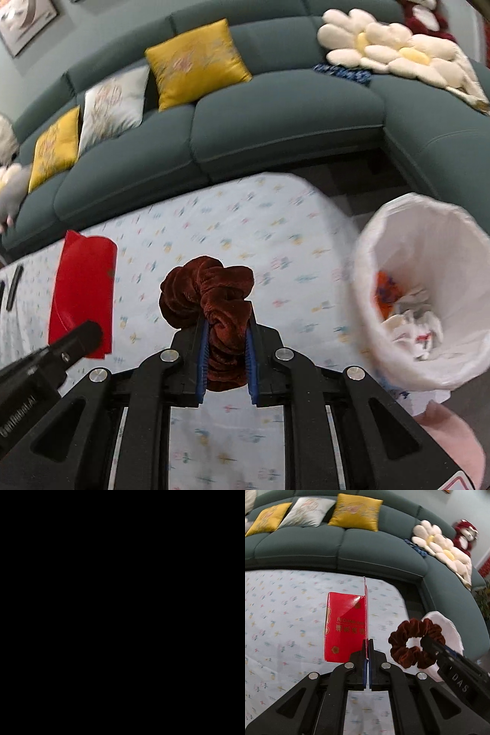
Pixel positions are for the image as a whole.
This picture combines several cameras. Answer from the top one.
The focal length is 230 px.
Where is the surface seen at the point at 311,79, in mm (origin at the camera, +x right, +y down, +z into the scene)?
(270, -639, 714)

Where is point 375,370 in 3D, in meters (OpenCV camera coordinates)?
(0.143, 0.131, 0.195)

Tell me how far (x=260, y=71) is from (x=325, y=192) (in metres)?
0.665

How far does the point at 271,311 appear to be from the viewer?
0.857 ft

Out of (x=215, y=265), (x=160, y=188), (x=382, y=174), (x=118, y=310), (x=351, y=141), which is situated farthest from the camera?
(x=382, y=174)

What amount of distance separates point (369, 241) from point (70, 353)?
0.286 metres

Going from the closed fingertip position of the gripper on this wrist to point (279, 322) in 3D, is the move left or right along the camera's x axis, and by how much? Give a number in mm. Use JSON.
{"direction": "right", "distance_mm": 48}

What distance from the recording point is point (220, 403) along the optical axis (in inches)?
8.30

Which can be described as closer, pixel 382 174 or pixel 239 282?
pixel 239 282

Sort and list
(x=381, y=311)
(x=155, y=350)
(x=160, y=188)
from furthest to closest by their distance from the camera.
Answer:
(x=160, y=188) > (x=381, y=311) > (x=155, y=350)

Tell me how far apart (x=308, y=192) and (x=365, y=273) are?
178 mm

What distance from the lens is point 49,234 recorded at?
863mm

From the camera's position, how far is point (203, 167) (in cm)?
76.1

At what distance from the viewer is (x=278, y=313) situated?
0.258m

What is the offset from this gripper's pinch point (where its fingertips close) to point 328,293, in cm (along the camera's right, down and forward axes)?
(10.6, 1.4, 12.8)

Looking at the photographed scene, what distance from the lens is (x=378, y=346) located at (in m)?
0.182

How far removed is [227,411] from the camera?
20.4 cm

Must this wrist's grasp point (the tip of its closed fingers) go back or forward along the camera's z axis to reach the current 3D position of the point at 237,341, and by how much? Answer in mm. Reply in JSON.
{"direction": "back", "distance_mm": 35}

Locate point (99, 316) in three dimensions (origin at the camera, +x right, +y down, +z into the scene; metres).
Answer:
(-0.100, 0.049, 0.133)

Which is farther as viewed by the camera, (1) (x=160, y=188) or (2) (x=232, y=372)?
(1) (x=160, y=188)

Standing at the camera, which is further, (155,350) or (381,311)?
(381,311)

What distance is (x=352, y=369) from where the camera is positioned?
69 millimetres

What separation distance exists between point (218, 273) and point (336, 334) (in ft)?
0.596

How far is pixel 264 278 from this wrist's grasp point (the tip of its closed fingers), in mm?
163

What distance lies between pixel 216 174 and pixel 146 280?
574 millimetres

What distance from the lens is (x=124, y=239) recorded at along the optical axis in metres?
0.395

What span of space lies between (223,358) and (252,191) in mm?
320
